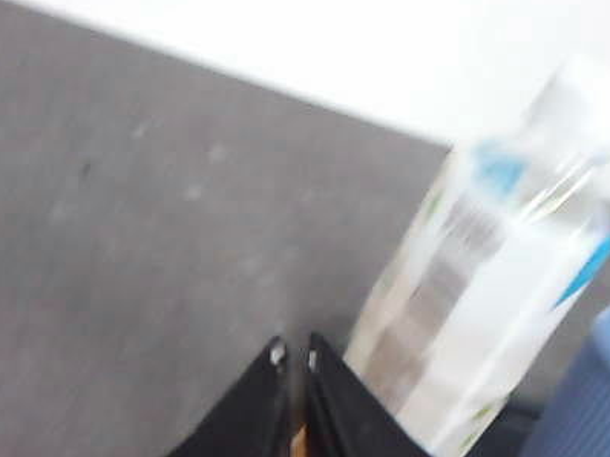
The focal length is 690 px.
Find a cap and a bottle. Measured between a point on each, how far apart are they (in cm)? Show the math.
Cap: at (590, 105), depth ≈ 22.1 cm
Bottle: at (512, 230), depth ≈ 22.3 cm
Difference in the image plane ≈ 4.6 cm
Depth difference = 22.3 - 22.1 = 0.2 cm
Distance = √(difference in the image plane² + depth difference²) = √(4.6² + 0.2²) = 4.6 cm
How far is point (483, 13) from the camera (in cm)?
74.7
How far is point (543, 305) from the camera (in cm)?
23.4
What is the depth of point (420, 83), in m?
0.780
